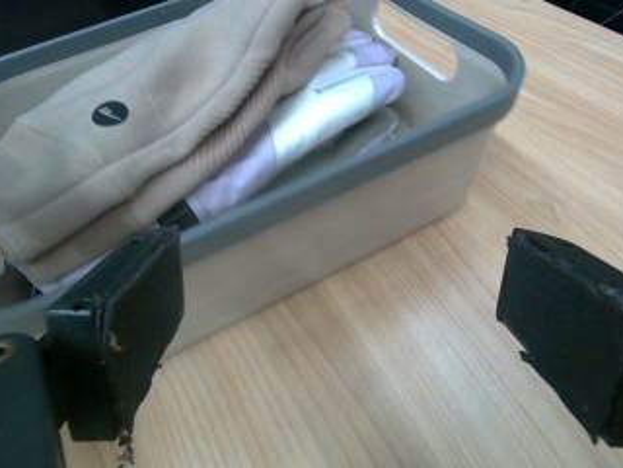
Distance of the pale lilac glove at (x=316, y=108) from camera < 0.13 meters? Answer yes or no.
No.

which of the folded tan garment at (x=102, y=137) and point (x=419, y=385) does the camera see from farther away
Point (x=419, y=385).

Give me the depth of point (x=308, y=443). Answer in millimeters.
187 millimeters.

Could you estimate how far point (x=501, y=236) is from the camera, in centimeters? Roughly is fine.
24 centimeters.

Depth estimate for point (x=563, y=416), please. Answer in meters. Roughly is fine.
0.19 meters.

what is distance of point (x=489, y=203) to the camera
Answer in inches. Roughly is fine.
10 inches.

